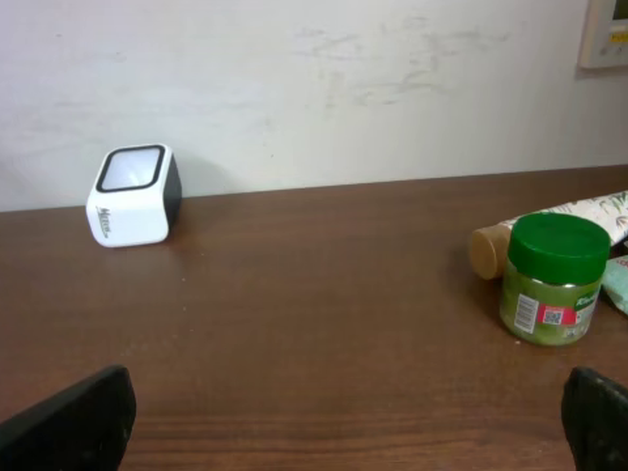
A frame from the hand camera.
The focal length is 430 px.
How far does the green-lidded jar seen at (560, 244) lie from the point of view of this shot, in mm? Tell me briefly.
295 mm, roughly.
How far apart sideways are the gripper tips and the green-lidded jar, and in what direction, in mm? Tell me briefly.
It's 151 mm right.
Looking at the image, how far left or right of the fingertips is the tube seen at (618, 211), in mm? Tell me briefly.
From here, 267 mm right.
From the fingertips, how far forward (along the gripper axis) is the tube seen at (618, 211), in mm? Tell me briefly.
Approx. 314 mm.
